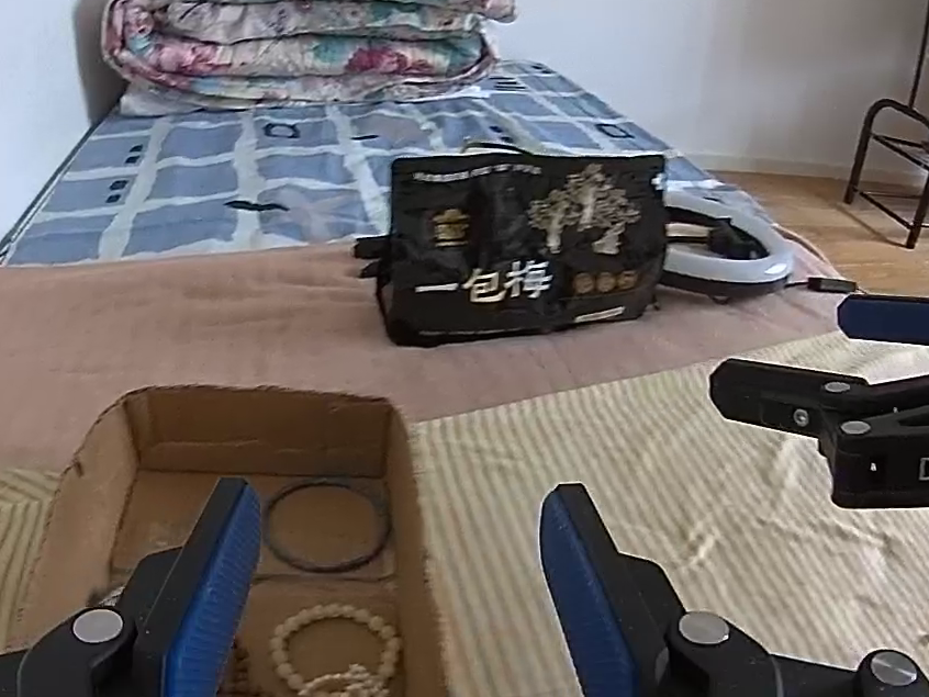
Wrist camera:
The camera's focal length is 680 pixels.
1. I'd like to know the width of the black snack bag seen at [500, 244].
I'd put it at 14.5 centimeters.
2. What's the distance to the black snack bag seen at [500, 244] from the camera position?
Close to 51.1 centimeters.
